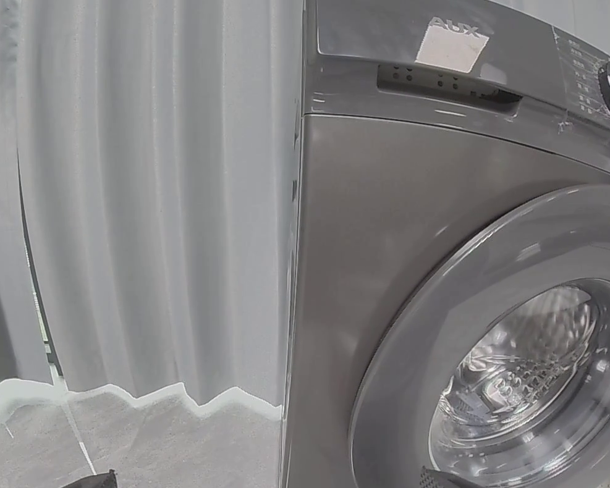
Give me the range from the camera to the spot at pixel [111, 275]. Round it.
~78cm
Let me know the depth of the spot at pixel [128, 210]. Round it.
~78cm
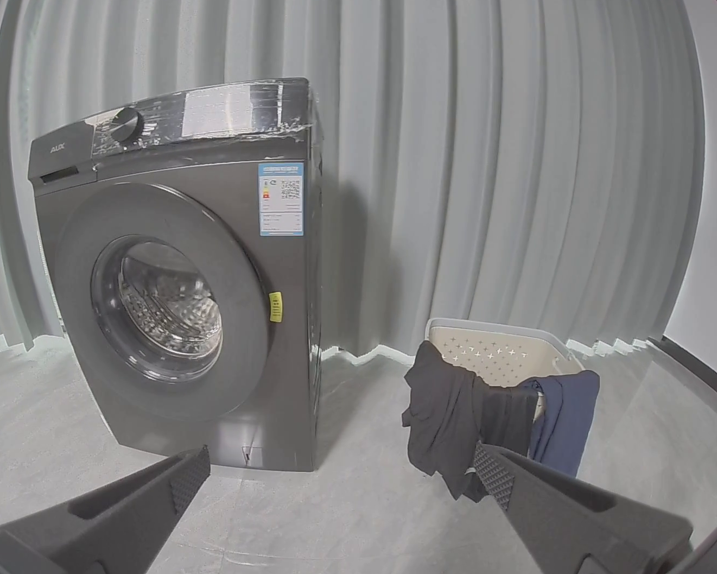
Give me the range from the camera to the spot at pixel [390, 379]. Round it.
~105cm
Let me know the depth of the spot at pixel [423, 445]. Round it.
~55cm
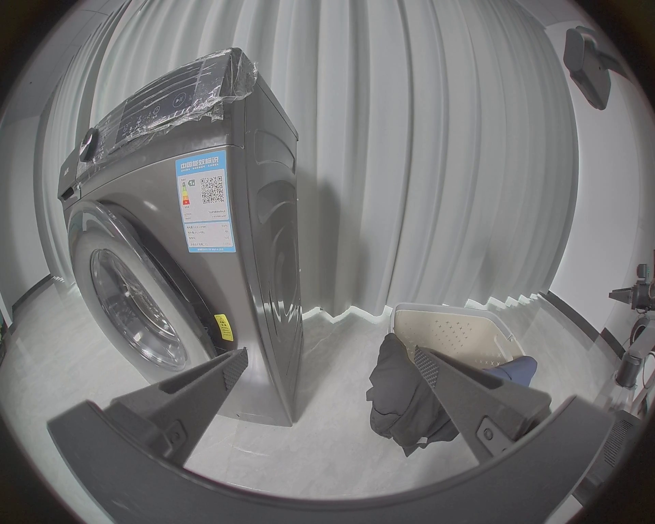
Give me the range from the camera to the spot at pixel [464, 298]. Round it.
~91cm
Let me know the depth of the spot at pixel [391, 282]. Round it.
~93cm
